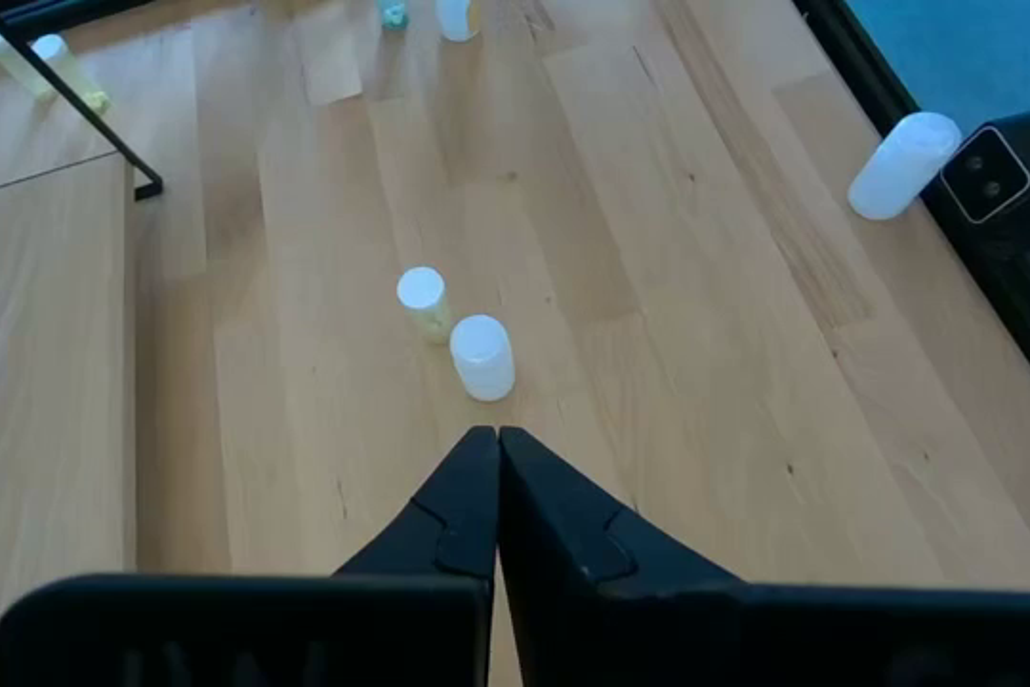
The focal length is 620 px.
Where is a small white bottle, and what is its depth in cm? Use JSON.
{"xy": [916, 151], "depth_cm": 33.7}
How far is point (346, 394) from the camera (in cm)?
40.2
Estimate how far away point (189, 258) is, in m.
0.462
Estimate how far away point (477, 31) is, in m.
0.498
